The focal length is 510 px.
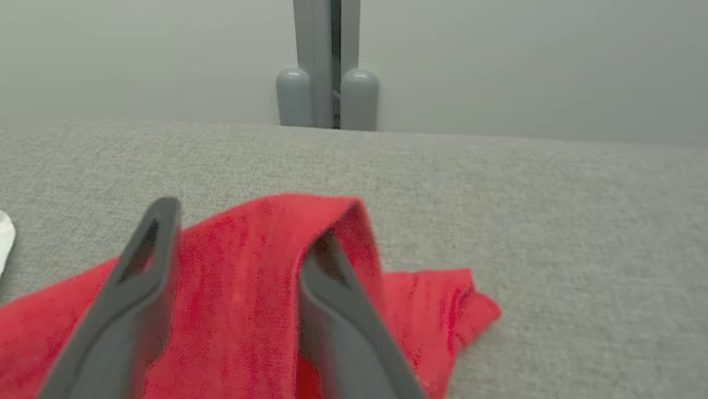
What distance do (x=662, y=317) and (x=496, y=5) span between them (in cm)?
35.9

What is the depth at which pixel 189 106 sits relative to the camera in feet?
1.914

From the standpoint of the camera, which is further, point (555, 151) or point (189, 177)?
point (555, 151)

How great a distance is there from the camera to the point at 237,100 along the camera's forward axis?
57.1cm

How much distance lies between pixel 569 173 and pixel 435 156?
2.27 inches

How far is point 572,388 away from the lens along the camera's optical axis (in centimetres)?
16.4

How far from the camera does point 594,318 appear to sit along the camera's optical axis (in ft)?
0.607

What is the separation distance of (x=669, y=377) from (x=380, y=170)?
0.131m

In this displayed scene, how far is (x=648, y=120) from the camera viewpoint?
1.785 ft

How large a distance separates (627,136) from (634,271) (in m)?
0.402

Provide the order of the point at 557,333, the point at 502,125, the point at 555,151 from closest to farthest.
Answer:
the point at 557,333 < the point at 555,151 < the point at 502,125

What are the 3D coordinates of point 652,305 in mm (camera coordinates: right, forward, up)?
(97, 191, -35)

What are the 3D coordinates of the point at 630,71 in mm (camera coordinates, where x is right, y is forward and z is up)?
(244, 510, 116)

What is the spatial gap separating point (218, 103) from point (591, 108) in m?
0.385

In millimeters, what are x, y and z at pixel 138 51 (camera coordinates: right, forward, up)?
(-244, 536, 171)

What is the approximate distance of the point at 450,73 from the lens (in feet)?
1.733

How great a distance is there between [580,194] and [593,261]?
0.042 meters

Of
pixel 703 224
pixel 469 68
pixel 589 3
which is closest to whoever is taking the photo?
pixel 703 224

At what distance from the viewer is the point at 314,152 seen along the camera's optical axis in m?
0.264

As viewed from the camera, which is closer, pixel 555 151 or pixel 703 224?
pixel 703 224

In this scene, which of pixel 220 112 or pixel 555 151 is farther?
pixel 220 112

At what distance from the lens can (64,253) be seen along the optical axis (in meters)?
0.193

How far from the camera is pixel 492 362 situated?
0.552 ft
